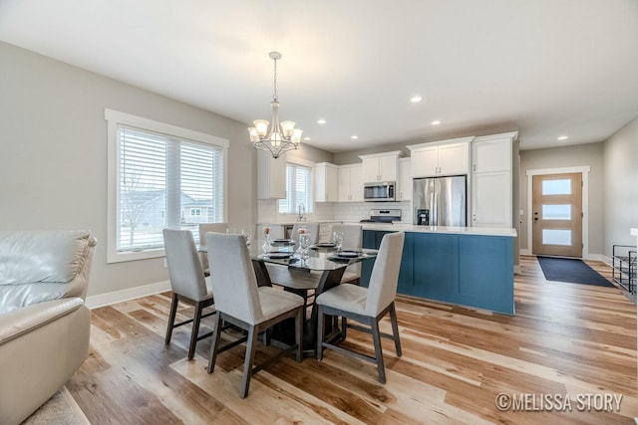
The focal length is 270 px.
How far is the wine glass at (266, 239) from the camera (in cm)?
268.8
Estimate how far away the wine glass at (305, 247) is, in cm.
248.0
